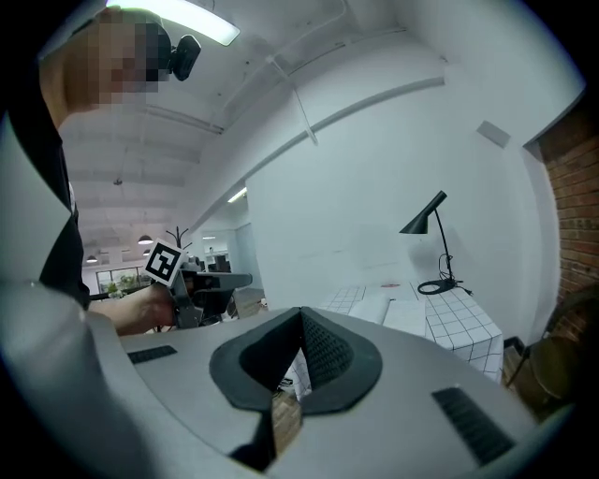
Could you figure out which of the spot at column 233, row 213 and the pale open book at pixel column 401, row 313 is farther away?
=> The more distant is the spot at column 233, row 213.
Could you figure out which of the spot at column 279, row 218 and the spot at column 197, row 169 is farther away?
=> The more distant is the spot at column 197, row 169.
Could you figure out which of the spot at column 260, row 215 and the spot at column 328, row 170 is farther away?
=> The more distant is the spot at column 260, row 215.
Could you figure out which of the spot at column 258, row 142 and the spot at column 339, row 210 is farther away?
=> The more distant is the spot at column 258, row 142.
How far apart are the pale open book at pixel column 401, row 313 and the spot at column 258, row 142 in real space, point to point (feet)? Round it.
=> Straight line: 7 feet.
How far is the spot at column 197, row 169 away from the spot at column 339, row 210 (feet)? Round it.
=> Around 11 feet.
